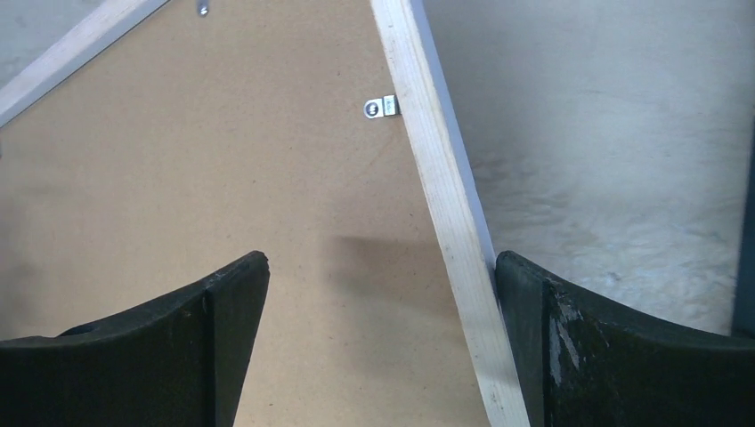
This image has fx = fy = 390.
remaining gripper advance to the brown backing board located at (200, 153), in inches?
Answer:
3.2 inches.
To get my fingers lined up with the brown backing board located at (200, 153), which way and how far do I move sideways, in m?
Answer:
Left: 0.101 metres.
